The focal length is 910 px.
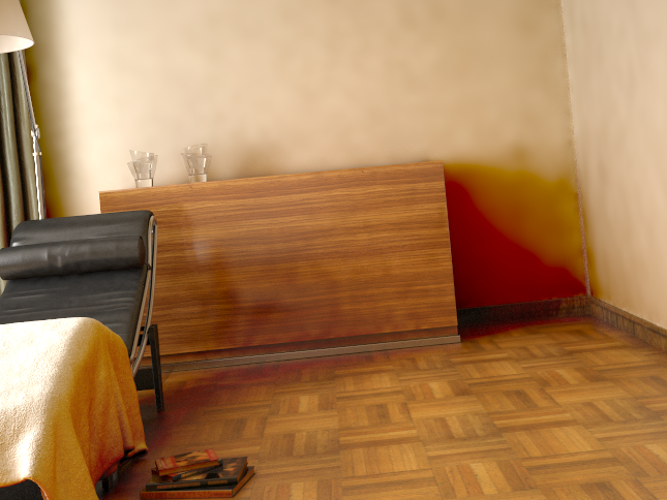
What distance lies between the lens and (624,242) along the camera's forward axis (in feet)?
14.0

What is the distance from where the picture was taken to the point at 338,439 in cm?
312

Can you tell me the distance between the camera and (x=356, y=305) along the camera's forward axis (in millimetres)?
4499

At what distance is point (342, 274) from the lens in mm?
4486

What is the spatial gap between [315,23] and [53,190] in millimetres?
1650

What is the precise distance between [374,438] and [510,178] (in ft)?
7.32

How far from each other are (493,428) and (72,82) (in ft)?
9.81

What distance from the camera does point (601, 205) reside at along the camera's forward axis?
456cm

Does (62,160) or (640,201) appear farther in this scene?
(62,160)

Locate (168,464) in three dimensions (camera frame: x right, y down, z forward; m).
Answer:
(-0.48, 0.62, 2.77)

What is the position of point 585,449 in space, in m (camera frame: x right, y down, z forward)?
(0.75, 0.59, 2.75)

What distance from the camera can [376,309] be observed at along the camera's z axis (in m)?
4.50

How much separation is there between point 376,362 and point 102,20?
2306mm

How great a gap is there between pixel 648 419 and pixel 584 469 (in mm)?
504

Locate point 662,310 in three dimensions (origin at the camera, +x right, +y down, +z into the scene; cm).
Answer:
(140, 26, 389)

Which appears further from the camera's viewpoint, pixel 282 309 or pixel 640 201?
pixel 282 309

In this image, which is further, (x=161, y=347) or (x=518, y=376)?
(x=161, y=347)

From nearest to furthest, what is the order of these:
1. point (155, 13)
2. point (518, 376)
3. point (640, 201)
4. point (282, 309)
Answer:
1. point (518, 376)
2. point (640, 201)
3. point (282, 309)
4. point (155, 13)

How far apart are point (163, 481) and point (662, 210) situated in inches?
88.8

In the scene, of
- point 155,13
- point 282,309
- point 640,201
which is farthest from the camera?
point 155,13

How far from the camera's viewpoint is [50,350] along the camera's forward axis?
8.63 feet

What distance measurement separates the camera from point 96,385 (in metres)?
2.77

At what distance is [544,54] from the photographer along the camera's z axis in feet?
15.9
